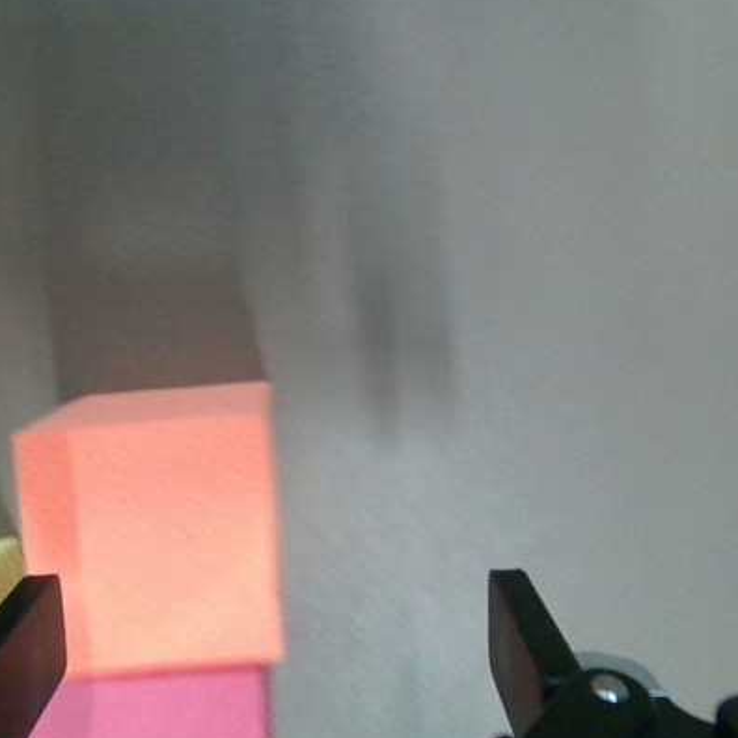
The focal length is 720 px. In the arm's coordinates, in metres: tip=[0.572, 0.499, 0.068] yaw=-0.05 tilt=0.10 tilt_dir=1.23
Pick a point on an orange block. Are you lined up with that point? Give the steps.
Orange block: pixel (163, 520)
Spot straight below the gripper: (278, 575)
Offset right in the image ≈ -0.026 m
Offset up in the image ≈ 0.014 m
Image right, in the arm's axes = (cos(yaw), sin(yaw)) = (cos(-0.05), sin(-0.05)) = (0.999, -0.050)
Image up, in the arm's axes = (-sin(yaw), cos(yaw)) = (0.050, 0.999)
Move = offset right × image right + offset up × image up = -0.026 × (0.999, -0.050) + 0.014 × (0.050, 0.999) = (-0.025, 0.015) m
Target = tip + move = (0.572, 0.499) + (-0.025, 0.015) = (0.547, 0.514) m
Distance to move = √((-0.025)² + 0.015²) = 0.029 m
Lined up (within 0.02 m)? 0.029 ≥ 0.02, so no
